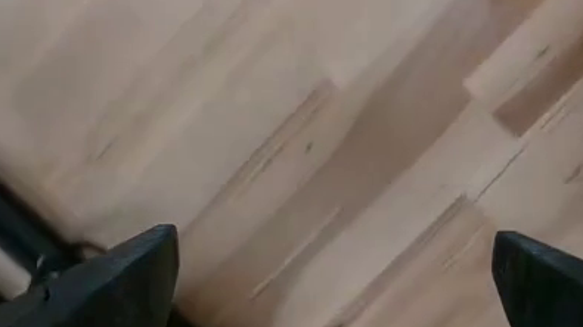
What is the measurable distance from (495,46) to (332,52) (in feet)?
0.287

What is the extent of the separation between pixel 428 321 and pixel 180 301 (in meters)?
0.148

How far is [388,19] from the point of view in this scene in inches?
10.12

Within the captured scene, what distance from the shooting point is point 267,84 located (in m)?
0.265

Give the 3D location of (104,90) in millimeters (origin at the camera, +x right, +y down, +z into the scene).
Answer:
(-105, -41, 271)

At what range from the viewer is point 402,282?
0.908ft

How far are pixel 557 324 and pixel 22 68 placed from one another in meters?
0.286

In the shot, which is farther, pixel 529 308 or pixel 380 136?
pixel 380 136

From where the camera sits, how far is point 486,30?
0.836ft

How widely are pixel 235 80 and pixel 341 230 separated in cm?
10.4

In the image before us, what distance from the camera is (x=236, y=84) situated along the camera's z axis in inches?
10.49

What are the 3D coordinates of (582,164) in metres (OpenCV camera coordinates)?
(0.162, 0.000, 0.262)

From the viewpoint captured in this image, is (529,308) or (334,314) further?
(334,314)

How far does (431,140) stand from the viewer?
0.868 ft

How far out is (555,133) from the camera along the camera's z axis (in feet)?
0.853

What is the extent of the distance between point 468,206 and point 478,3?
0.364 ft

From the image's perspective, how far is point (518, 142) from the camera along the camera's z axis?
26.2 cm

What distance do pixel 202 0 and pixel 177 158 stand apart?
3.47 inches

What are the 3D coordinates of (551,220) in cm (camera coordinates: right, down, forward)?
(14.7, 3.2, 26.7)

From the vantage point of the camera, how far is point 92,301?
0.232 ft
